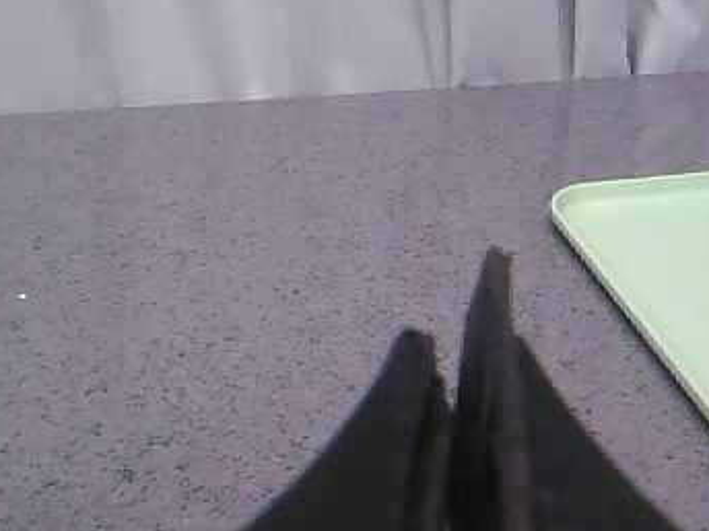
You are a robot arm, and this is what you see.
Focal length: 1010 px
<question>the camera and pixel (658, 517) more than 0.14 meters apart?</question>
<answer>No</answer>
<question>Which lies at a shorter distance from the camera: pixel (553, 151) or pixel (124, 383)?</question>
<answer>pixel (124, 383)</answer>
<question>Of pixel (238, 56) and pixel (584, 529), which is a longer way from the camera?</question>
<answer>pixel (238, 56)</answer>
<question>what depth is pixel (93, 81) at
[m]</question>
<answer>0.787</answer>
<question>How far is pixel (551, 305) from where the picture was taken (m)?</question>
<answer>0.516</answer>
<question>Distance, pixel (93, 81) to pixel (553, 151) (m)?</question>
<answer>0.352</answer>
<question>Say how far pixel (551, 305) is from pixel (584, 529). [m]</question>
<answer>0.447</answer>
